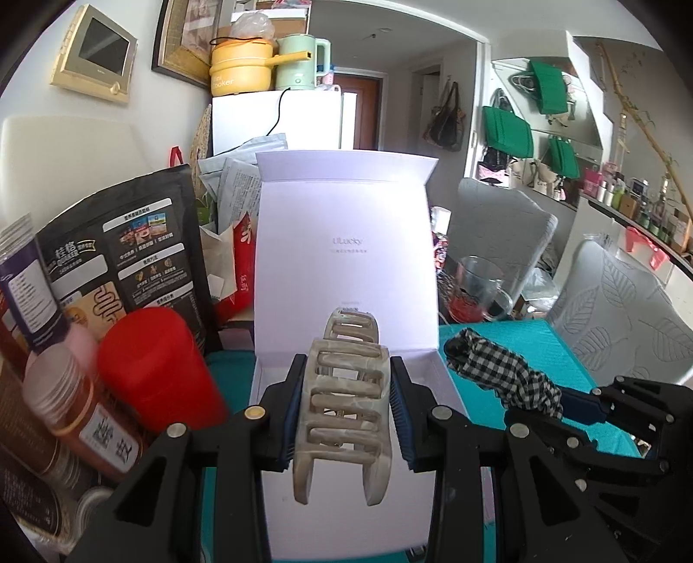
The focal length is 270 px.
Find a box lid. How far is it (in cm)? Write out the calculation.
Position in the image: (345, 223)
Edge pixels: (256, 254), (432, 253)
Size in the image = sqrt((432 - 256)^2 + (254 - 253)^2) = 176 px
True size ≈ 21.7 cm
Distance = focal length * true size / size in the image = 270 * 21.7 / 176 = 33.3 cm
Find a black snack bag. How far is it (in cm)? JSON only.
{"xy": [124, 251], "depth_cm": 20.1}
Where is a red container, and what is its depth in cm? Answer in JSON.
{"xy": [150, 360], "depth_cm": 15.9}
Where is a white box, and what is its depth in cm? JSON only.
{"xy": [323, 202], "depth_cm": 31.6}
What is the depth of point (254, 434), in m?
0.07
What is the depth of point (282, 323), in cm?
29.2
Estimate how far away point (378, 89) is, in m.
2.91
